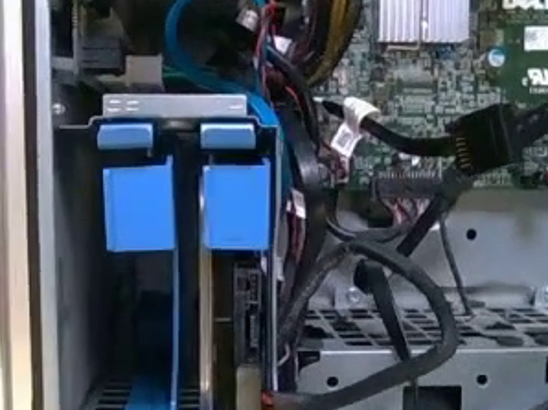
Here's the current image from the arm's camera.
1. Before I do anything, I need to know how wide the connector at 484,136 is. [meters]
0.015 m, roughly.
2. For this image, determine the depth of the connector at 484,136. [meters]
I'd estimate 0.162 m.
